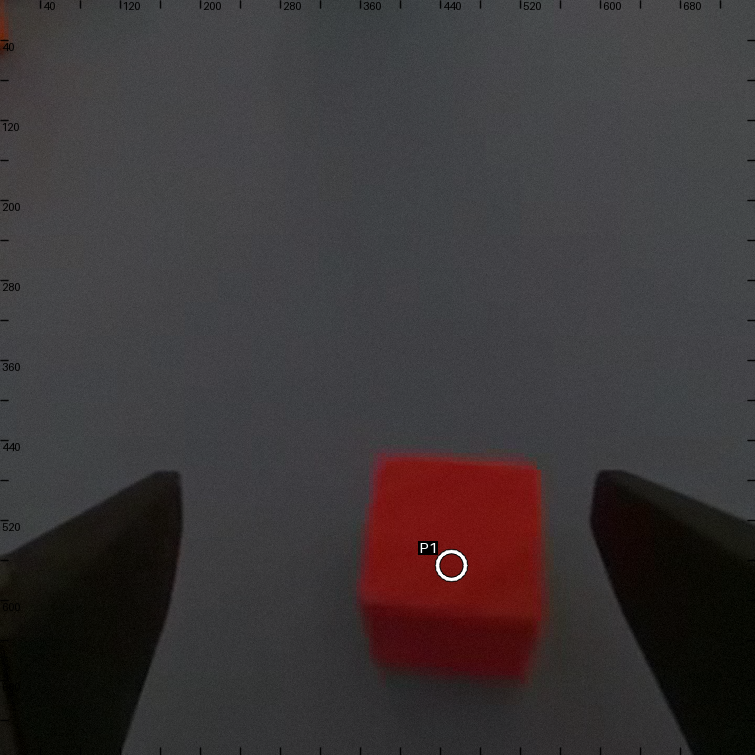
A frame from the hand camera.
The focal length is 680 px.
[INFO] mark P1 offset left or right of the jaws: right by 11 mm
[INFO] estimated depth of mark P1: 112 mm
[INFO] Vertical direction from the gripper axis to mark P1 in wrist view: down
